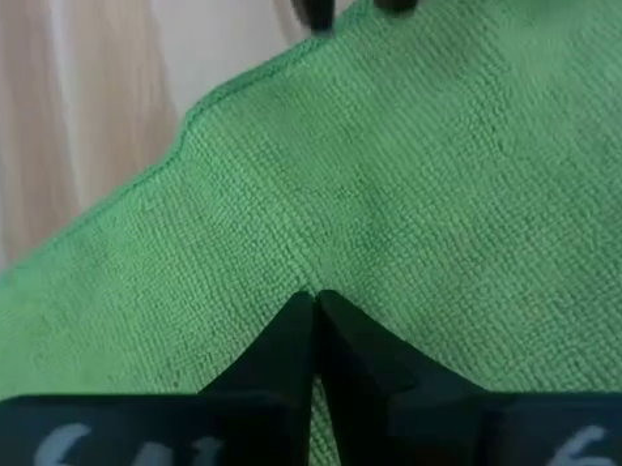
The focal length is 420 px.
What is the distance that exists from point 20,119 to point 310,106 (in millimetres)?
115

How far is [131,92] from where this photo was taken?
145 millimetres

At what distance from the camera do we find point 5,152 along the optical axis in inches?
6.01

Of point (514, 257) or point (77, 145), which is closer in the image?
point (514, 257)

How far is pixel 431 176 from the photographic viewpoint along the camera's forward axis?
0.119 m

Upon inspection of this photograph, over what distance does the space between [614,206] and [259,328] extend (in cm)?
9.6

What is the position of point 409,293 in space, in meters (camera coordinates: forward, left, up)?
(0.115, -0.026, -0.016)

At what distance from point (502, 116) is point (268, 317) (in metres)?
0.084

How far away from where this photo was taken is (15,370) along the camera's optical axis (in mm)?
134

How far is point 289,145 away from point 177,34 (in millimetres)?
63

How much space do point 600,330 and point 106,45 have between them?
7.02 inches

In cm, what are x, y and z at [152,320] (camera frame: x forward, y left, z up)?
(12.8, 5.0, -2.7)

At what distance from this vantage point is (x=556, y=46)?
11.8cm

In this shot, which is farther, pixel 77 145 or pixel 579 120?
pixel 77 145

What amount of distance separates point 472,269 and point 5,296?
0.499ft

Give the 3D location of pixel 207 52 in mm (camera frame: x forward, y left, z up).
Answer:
(142, 36, 61)

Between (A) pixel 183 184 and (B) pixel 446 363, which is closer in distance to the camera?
(B) pixel 446 363

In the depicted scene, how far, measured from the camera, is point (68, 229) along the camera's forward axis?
0.140 m

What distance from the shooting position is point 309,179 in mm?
125

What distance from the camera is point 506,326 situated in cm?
11.0

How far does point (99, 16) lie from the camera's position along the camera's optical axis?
0.154 metres
